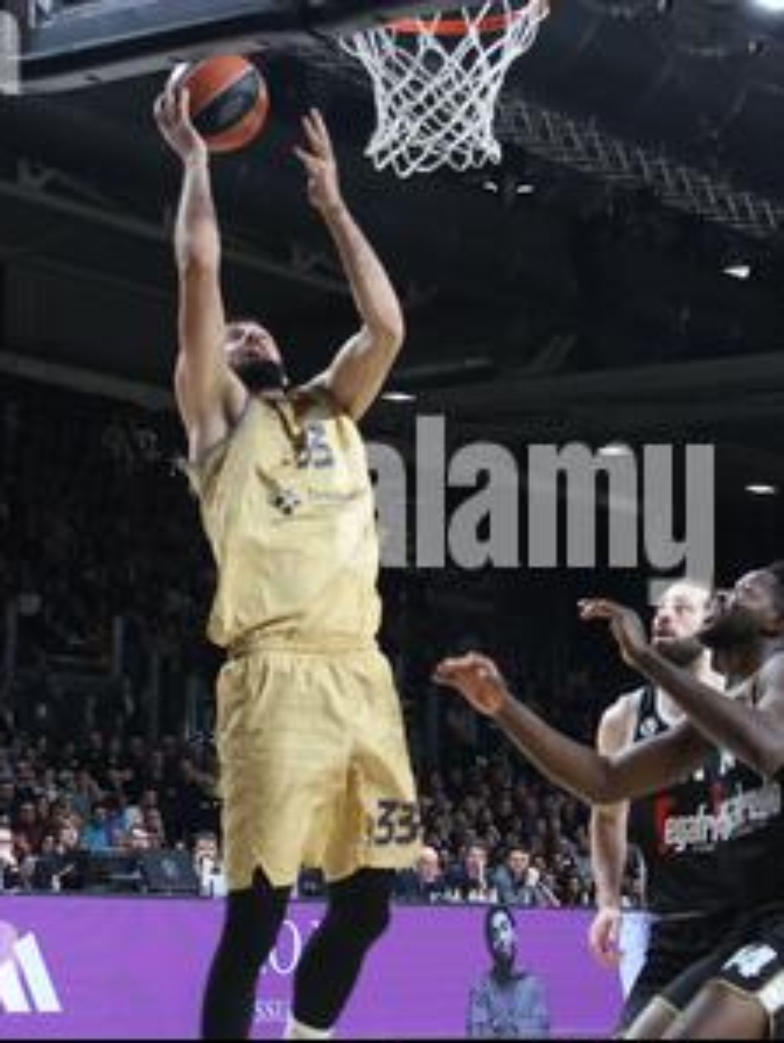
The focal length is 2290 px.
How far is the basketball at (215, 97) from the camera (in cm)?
639.8
